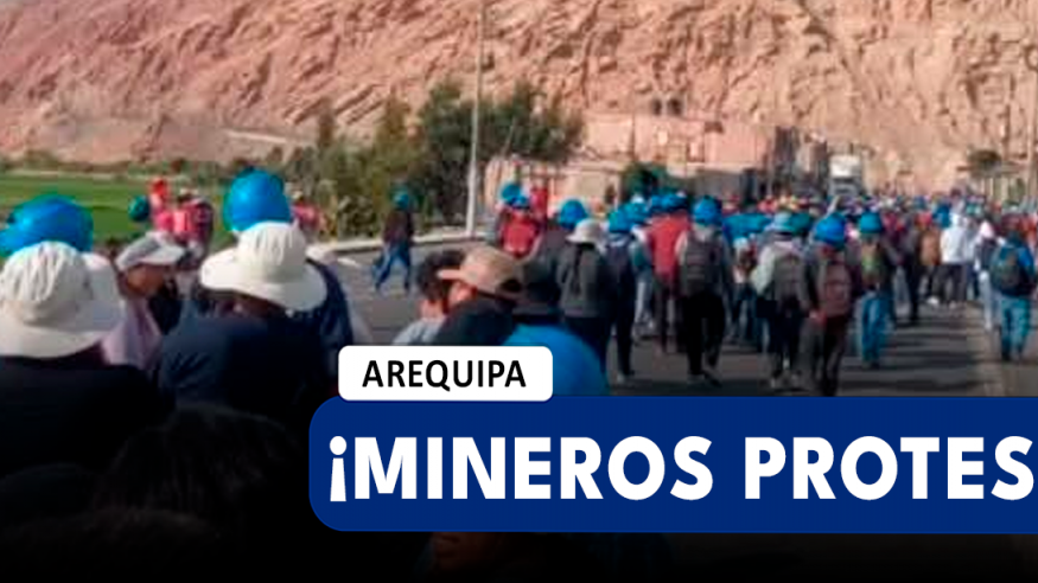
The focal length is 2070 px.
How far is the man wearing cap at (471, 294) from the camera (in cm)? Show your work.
Endpoints: (477, 245), (476, 345)
True size ≈ 30.6 cm
Size in pixels = √((477 − 476)² + (345 − 245)²) = 100 px
Distance = focal length × true size ÷ size in pixels = 2070 × 30.6 ÷ 100 = 633.4 cm
